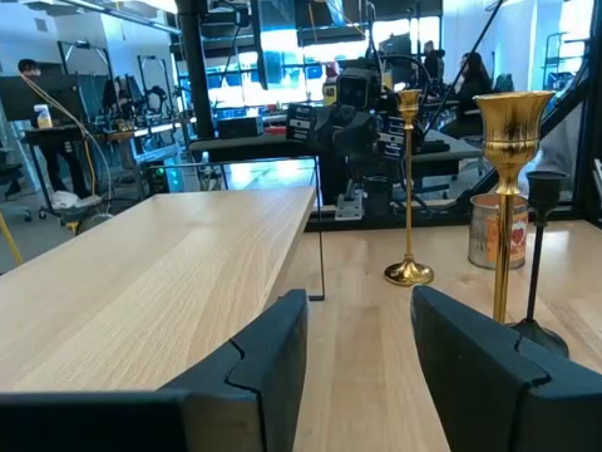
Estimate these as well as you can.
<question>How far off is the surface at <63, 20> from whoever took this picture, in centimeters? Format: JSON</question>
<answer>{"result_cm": 458.6}</answer>
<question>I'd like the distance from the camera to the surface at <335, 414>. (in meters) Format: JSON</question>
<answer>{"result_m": 0.324}</answer>
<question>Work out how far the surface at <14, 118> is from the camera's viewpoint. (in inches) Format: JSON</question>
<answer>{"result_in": 161.4}</answer>
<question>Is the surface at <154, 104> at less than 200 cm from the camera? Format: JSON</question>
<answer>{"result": false}</answer>
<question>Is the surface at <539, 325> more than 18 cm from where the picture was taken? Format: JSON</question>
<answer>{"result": true}</answer>
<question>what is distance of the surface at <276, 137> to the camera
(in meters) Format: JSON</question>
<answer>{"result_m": 1.095}</answer>
